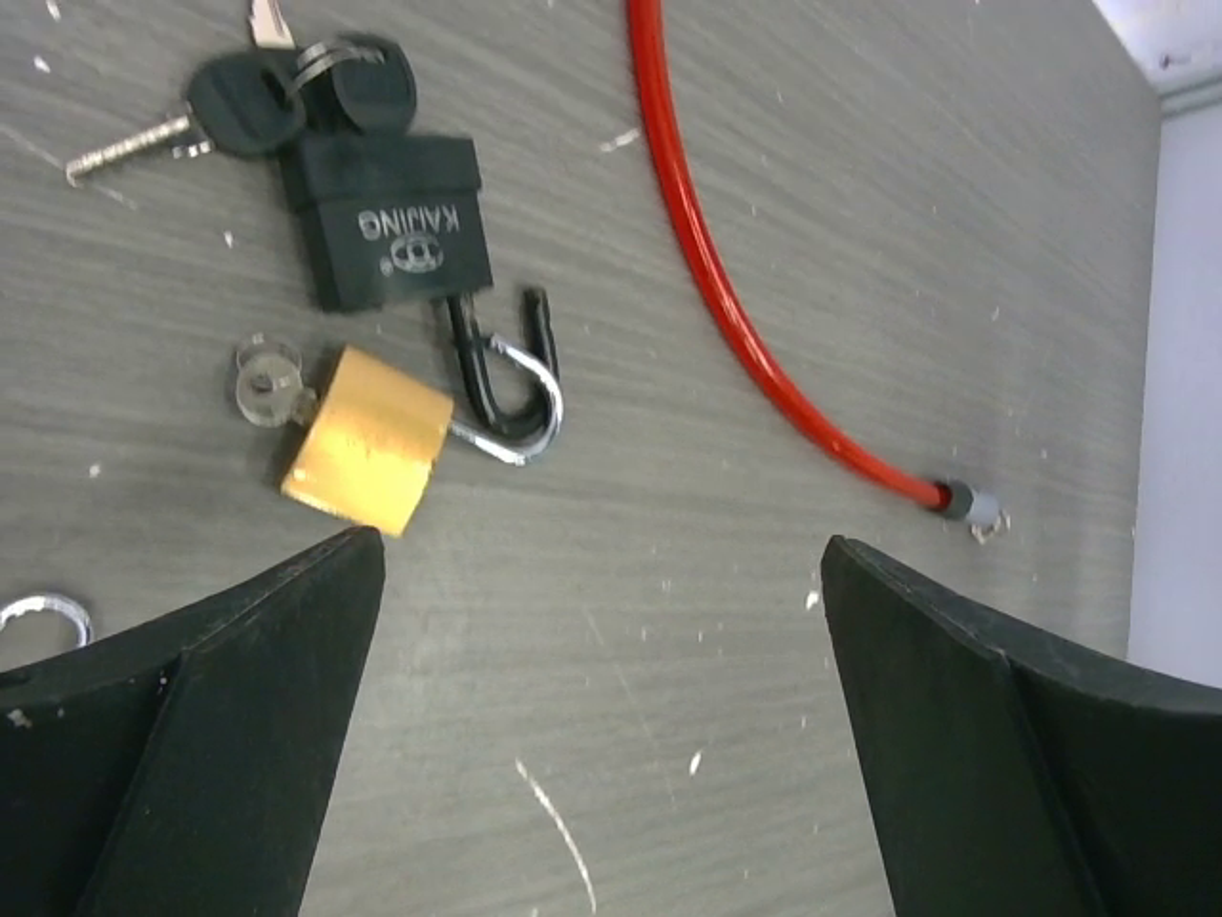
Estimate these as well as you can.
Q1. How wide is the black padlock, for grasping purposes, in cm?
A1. 5.3 cm

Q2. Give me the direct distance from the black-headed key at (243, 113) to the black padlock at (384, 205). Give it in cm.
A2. 4.4 cm

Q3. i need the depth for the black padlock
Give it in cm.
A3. 21.5 cm

